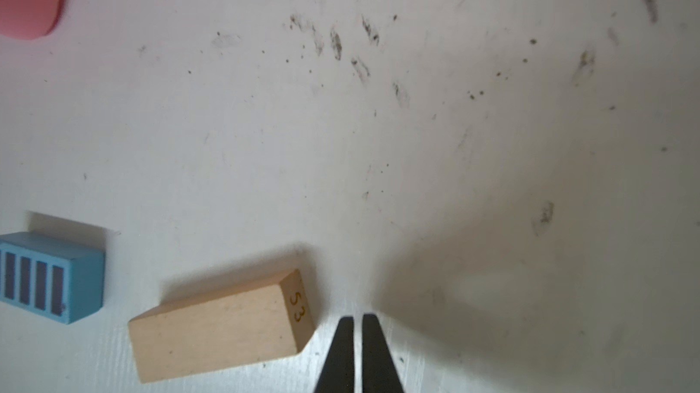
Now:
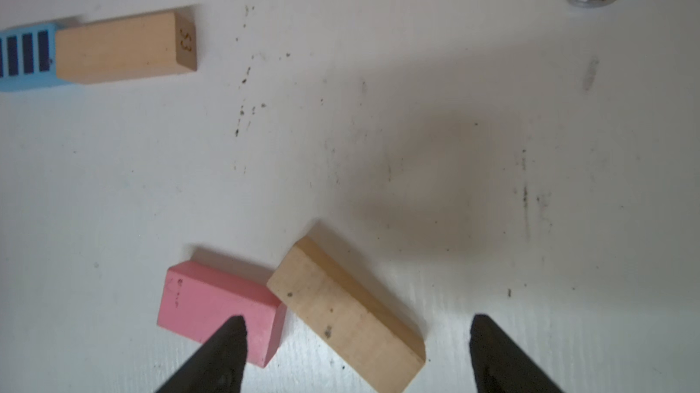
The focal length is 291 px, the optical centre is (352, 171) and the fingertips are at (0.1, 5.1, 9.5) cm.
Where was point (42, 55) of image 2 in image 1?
[54, 295]
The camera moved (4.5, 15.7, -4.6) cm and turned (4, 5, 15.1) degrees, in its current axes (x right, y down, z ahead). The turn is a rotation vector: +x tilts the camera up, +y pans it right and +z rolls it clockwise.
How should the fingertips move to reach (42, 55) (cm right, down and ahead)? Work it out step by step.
Match in image 1: (54, 295)
Lens distortion: small
Without the rotation = (54, 295) rotated by (-4, -5, -15.1) degrees = (35, 423)
Parallax in y = 423 - 55 = 368 px
Pixels from centre = 423 - 171 = 252 px
Depth = (focal length × move down - pixels from centre × move ahead) / parallax = (291 × 15.7 - 252 × (-4.6)) / 368 = (4568.7 - (-1159.2)) / 368 = 5727.9 / 368 = 15.6 cm
Right of the camera ≈ -16.7 cm
Down from the camera ≈ -5.8 cm
From the fingertips = (right, down, depth) - fingertips = (-16.7, -5.8, 15.6) - (0.1, 5.1, 9.5) = (-16.8, -10.9, 6.1) cm
Would the fingertips close on that exact spot? no
